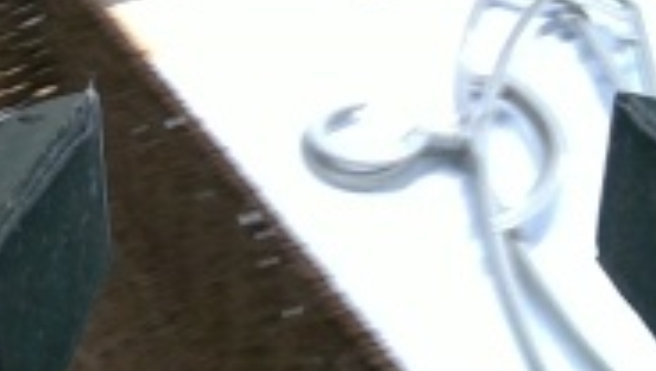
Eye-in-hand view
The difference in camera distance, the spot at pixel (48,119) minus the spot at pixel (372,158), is -307 millimetres.
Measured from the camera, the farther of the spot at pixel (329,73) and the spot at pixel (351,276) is the spot at pixel (329,73).
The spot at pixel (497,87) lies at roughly 432 millimetres from the camera.
